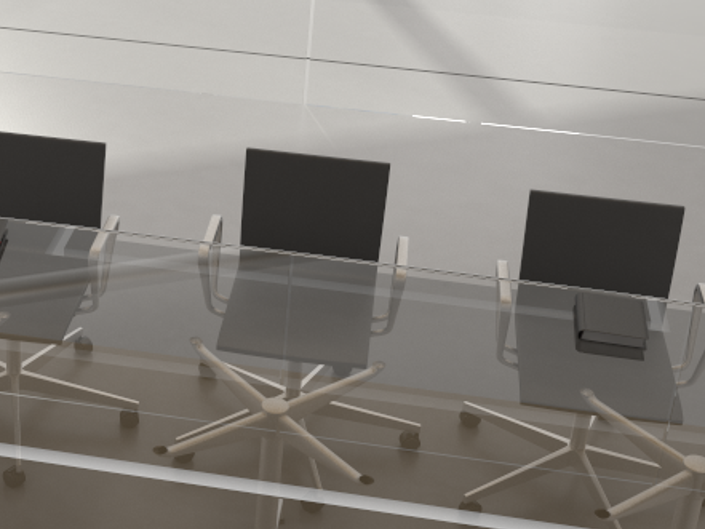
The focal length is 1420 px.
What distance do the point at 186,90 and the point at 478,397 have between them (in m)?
3.57

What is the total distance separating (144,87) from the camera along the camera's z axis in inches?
256

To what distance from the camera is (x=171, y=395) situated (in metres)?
3.15

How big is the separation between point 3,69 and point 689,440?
426 centimetres

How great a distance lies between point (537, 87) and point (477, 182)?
703 mm

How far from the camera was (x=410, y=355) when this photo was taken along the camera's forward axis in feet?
11.1

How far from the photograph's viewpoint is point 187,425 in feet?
10.0

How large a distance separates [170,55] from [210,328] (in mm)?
3255

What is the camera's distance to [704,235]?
224 inches

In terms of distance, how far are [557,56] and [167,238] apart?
3.00 m

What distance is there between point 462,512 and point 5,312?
1205mm

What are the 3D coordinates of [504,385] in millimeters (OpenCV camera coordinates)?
(340, 273, 3315)

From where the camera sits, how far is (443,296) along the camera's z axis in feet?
11.9

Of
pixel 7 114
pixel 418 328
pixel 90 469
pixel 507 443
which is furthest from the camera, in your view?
pixel 7 114

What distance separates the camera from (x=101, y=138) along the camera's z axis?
598 cm

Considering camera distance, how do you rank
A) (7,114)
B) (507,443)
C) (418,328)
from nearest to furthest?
(507,443) < (418,328) < (7,114)

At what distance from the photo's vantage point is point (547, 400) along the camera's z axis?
3.28m

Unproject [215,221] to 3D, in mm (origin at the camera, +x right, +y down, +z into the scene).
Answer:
(-392, -123, 4038)

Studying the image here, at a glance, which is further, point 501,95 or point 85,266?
point 501,95

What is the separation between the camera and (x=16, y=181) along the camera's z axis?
13.5 ft

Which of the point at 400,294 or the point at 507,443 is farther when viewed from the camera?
the point at 400,294

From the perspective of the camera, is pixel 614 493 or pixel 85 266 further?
pixel 85 266

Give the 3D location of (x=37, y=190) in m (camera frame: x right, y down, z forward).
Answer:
(-0.93, -0.21, 4.12)
